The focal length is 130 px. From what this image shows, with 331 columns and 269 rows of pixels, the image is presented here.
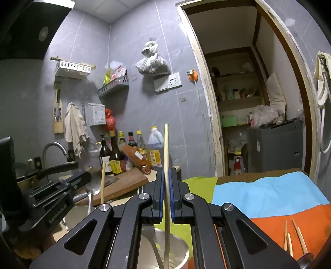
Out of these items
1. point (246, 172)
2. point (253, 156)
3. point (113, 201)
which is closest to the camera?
point (113, 201)

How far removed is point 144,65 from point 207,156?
64.8cm

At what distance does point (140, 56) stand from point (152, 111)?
17.46 inches

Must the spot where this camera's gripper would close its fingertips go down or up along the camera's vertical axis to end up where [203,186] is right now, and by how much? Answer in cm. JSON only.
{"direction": "down", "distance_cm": 12.8}

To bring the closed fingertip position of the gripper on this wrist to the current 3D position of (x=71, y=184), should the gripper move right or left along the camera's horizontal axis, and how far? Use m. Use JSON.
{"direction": "left", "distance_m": 0.132}

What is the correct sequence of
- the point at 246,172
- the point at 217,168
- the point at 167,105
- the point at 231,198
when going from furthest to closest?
the point at 246,172
the point at 167,105
the point at 217,168
the point at 231,198

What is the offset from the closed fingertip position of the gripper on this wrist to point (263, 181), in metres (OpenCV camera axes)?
(0.307, 0.099, 0.158)

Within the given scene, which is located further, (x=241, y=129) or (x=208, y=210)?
(x=241, y=129)

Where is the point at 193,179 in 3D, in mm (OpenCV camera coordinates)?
(115, 163, 478)

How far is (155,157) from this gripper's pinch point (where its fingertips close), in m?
0.581

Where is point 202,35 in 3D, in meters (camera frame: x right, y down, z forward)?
(0.582, -1.573, 1.427)

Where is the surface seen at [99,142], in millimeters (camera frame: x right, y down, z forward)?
(-460, 29, 830)

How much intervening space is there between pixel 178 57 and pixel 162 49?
140mm

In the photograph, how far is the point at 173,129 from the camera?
29.32 inches

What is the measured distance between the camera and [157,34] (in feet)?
2.302

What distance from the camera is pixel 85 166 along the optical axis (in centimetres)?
72.2

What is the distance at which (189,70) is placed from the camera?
656 millimetres

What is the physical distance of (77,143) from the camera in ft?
2.150

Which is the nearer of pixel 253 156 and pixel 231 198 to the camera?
pixel 231 198

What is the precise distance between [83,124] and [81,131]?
0.225 feet

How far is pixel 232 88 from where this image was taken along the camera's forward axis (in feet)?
5.412

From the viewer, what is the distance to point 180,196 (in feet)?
0.271

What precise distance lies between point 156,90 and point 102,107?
1.355 ft

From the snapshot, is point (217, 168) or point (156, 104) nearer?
point (217, 168)

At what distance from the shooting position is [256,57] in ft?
4.059

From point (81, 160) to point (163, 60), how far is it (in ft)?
2.676

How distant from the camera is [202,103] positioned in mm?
655
